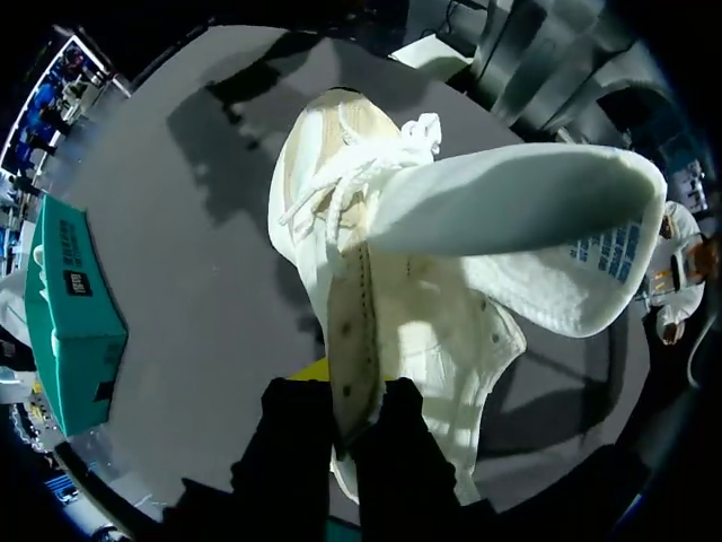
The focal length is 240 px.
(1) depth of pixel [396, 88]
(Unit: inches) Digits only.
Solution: 10
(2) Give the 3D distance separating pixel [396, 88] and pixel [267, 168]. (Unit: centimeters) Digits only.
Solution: 22
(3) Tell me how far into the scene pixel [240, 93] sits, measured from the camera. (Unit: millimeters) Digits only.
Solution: 275
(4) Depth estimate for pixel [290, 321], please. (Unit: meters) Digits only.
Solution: 0.23
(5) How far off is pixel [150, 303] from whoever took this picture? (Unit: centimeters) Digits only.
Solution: 24
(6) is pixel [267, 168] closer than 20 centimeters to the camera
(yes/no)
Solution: No.
